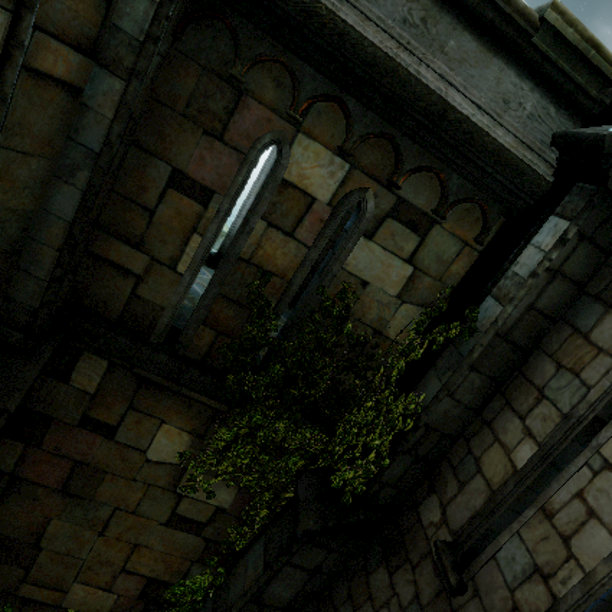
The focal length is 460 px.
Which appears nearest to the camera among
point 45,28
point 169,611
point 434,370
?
point 45,28

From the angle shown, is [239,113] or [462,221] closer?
[239,113]

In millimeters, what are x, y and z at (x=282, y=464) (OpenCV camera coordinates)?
(-269, 1923, 5482)

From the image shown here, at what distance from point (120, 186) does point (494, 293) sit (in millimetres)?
3706

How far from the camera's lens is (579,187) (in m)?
4.03

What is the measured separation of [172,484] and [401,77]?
5057 millimetres

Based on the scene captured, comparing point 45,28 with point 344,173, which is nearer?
point 45,28

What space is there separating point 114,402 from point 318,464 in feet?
8.04

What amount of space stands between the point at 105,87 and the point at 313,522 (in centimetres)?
439

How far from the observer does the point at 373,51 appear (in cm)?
388

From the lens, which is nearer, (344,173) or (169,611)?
(344,173)

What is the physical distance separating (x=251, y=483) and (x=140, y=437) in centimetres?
145

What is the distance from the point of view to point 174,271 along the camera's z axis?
15.8ft

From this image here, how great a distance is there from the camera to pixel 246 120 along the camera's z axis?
14.2 feet

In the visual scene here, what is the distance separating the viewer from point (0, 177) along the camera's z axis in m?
3.73

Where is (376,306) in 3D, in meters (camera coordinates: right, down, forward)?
(0.79, 0.01, 5.07)

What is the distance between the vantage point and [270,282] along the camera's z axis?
4.92m

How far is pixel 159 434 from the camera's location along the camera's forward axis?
5.41 meters

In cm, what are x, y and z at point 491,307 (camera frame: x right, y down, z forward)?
(180, 2, 434)

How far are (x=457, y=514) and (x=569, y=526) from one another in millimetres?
1166

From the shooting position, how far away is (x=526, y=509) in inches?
137

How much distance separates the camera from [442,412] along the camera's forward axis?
4.40m

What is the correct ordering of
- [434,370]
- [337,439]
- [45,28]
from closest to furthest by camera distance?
[45,28] → [434,370] → [337,439]
